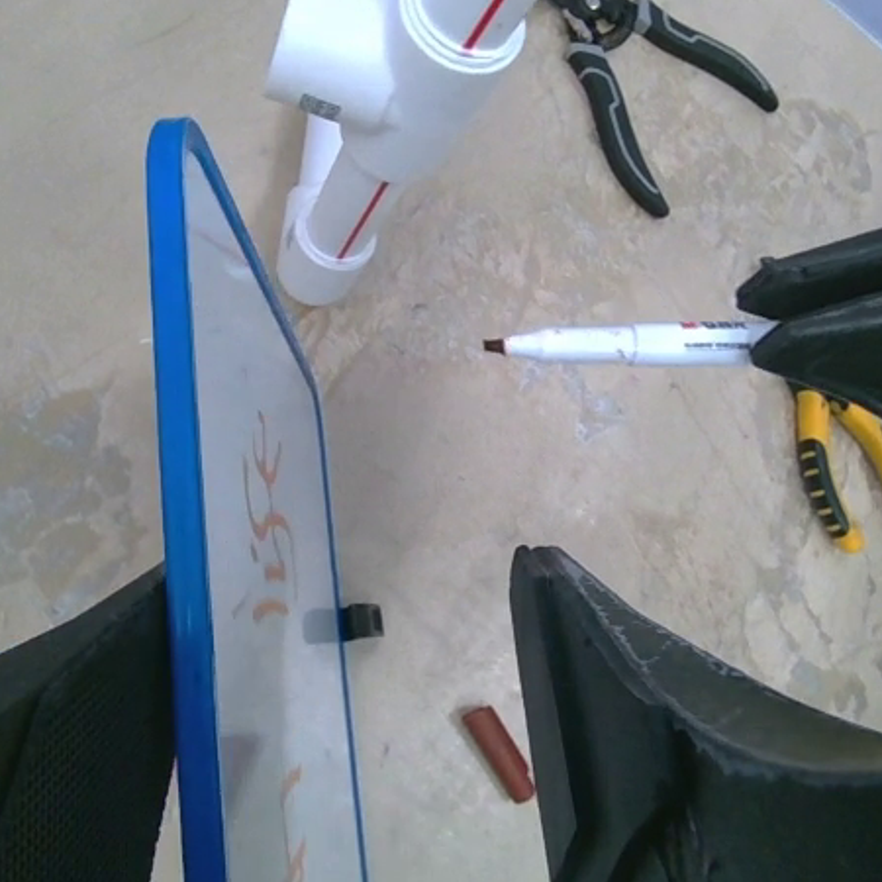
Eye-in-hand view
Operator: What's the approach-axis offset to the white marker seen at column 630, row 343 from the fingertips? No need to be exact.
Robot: I'd say 6 cm.
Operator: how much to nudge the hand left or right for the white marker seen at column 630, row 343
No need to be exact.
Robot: Should be 6 cm right.
